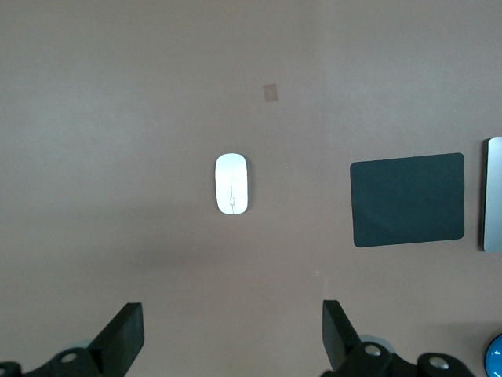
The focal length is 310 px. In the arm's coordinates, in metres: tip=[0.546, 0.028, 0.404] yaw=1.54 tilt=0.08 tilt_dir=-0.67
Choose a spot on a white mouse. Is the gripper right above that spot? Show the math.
White mouse: pixel (230, 172)
Where the gripper would land: (258, 192)
Offset right in the image ≈ -0.049 m
Offset up in the image ≈ 0.039 m
Image right, in the arm's axes = (cos(yaw), sin(yaw)) = (cos(1.54), sin(1.54)) = (0.031, 1.000)
Image up, in the arm's axes = (-sin(yaw), cos(yaw)) = (-1.000, 0.031)
Move = offset right × image right + offset up × image up = -0.049 × (0.031, 1.000) + 0.039 × (-1.000, 0.031) = (-0.041, -0.048) m
Goal = tip + move = (0.546, 0.028) + (-0.041, -0.048) = (0.505, -0.020) m
Distance to move = √((-0.041)² + (-0.048)²) = 0.063 m
Lined up (within 0.02 m)? 0.063 ≥ 0.02, so no
